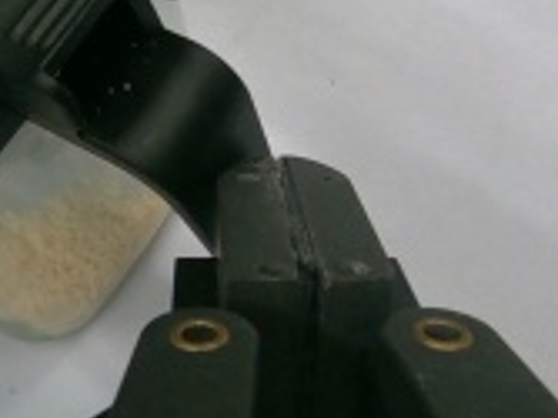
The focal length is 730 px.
How far away does the point at (142, 158) sit from the point where this was shot? Reply in plain English. Answer: It's 8.3 cm away.
How far does the point at (429, 175) lie from the point of view of this shot? Reply in plain English. Answer: About 16.3 cm from the camera.
Looking at this photo, what's the depth of the point at (476, 188)? Reply in plain English. Answer: The camera is 16.1 cm from the point at (476, 188).
Determine whether the point at (65, 362) or the point at (349, 326) is closer to the camera. Reply in plain English. Answer: The point at (349, 326) is in front.
what is distance of the point at (536, 11) to the camera
Reply in plain English. Answer: It's about 17.7 cm away.
